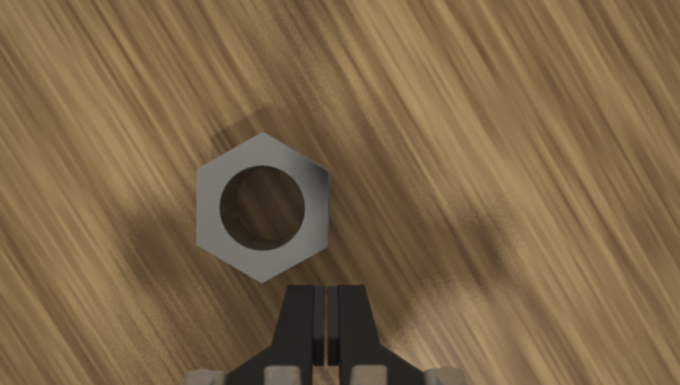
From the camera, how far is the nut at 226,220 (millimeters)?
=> 112 mm
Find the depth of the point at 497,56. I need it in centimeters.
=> 12.2 cm
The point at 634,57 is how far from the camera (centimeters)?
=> 12.2 cm
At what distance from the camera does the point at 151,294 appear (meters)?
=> 0.126 m
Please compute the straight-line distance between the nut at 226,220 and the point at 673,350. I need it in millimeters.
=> 131 mm
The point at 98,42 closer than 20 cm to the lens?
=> Yes
